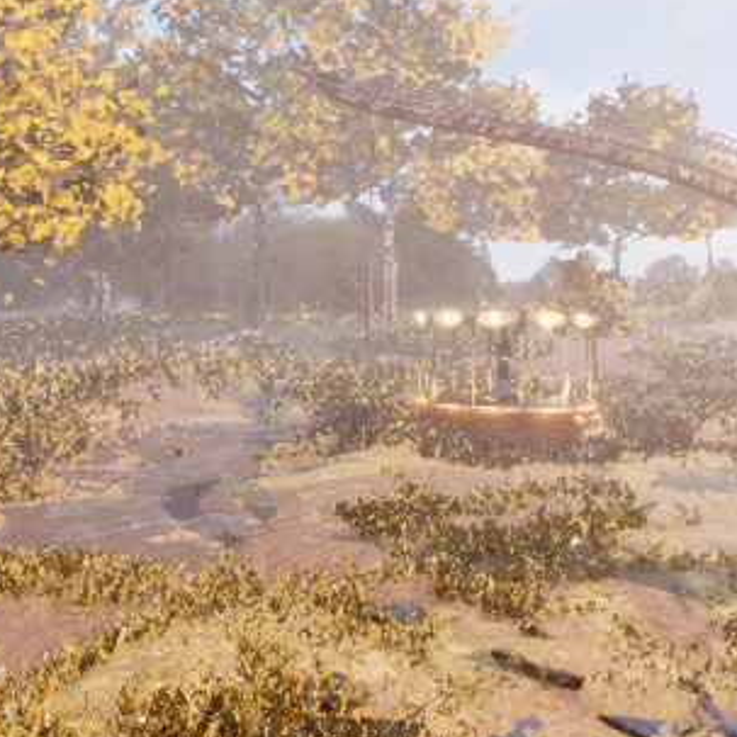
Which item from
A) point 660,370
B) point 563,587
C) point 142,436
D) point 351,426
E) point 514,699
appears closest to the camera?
point 514,699

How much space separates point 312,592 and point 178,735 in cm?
410

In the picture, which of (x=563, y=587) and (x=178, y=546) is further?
(x=178, y=546)

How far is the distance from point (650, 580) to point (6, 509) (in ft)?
52.0

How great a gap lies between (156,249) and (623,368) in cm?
3859

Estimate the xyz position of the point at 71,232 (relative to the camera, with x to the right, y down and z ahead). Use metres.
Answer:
(-11.66, -5.48, 29.85)

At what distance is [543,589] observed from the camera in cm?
1336

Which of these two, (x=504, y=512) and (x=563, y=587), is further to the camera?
(x=504, y=512)

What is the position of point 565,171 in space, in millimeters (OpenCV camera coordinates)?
(17507, -17813, 67380)

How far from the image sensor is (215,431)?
37.2 m

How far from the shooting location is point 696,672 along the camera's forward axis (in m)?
11.7

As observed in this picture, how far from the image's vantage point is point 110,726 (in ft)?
29.3

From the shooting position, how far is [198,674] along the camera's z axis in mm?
9987

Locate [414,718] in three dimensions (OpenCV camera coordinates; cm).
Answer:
(52, 391, 1019)

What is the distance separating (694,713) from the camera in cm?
1061

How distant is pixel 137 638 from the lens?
1093 cm

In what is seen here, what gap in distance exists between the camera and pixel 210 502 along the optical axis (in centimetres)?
2283

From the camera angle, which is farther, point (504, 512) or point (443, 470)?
point (443, 470)

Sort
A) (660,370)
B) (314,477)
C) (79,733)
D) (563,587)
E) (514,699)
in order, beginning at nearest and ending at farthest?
(79,733), (514,699), (563,587), (314,477), (660,370)

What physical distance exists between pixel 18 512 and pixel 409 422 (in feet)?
52.1

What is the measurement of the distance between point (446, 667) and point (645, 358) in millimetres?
43392

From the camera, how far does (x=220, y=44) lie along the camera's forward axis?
6998 centimetres

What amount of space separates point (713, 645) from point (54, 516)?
606 inches
